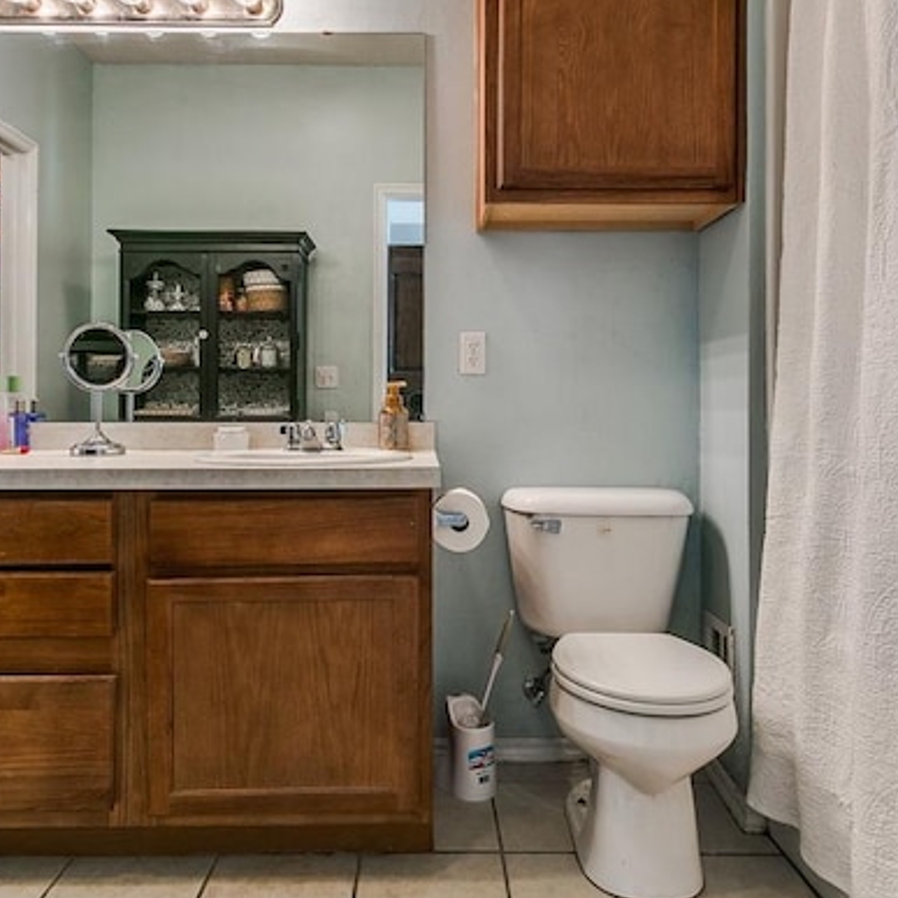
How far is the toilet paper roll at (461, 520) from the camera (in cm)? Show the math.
Endpoints: (461, 487), (461, 553)
True size ≈ 15.7 cm
Size in the image = 553 - 487 = 66 px
Focal length ≈ 850 px
Depth = focal length * true size / size in the image = 850 * 15.7 / 66 = 202.2 cm
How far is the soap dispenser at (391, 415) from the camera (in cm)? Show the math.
Endpoints: (393, 379), (393, 450)
True size ≈ 18.3 cm
Size in the image = 450 - 379 = 71 px
Depth = focal length * true size / size in the image = 850 * 18.3 / 71 = 219.1 cm
